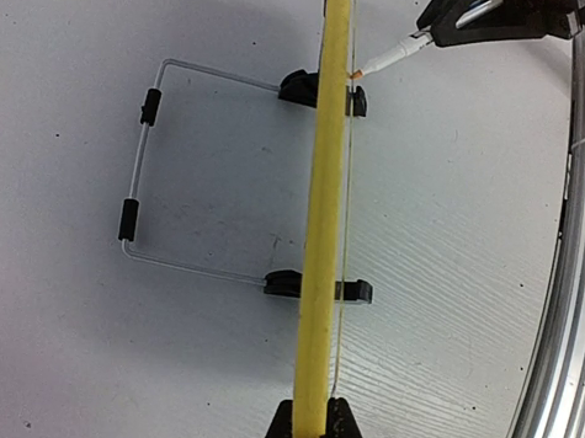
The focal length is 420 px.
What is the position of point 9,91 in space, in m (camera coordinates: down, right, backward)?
(-0.099, -0.230, -0.275)

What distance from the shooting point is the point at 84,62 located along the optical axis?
0.299 meters

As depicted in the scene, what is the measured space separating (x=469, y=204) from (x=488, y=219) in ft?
0.076

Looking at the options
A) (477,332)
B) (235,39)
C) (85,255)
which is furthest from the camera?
(235,39)

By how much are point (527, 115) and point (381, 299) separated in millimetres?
290

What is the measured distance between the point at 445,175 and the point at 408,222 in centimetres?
6.4

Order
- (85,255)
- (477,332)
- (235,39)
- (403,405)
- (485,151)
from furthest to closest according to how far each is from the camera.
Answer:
(485,151) > (235,39) > (477,332) > (403,405) > (85,255)

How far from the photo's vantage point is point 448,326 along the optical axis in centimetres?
30.8

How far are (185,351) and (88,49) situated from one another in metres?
0.250

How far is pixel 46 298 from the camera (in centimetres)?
24.2

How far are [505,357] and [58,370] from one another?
34.2 centimetres

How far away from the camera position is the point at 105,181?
0.276 metres

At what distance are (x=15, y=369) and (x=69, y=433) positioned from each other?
0.054m

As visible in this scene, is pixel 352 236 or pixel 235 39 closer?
pixel 352 236

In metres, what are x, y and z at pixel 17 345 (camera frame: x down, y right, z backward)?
(0.084, -0.181, -0.228)

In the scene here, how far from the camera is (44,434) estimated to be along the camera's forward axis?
21.5cm

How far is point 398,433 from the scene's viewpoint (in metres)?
0.272

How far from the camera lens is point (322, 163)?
77 mm

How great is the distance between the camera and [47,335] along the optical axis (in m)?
0.235

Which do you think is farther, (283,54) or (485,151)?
(485,151)

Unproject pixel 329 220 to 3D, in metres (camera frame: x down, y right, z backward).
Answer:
(0.000, 0.006, -0.073)

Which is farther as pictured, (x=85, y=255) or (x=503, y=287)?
(x=503, y=287)

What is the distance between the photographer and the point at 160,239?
274 millimetres
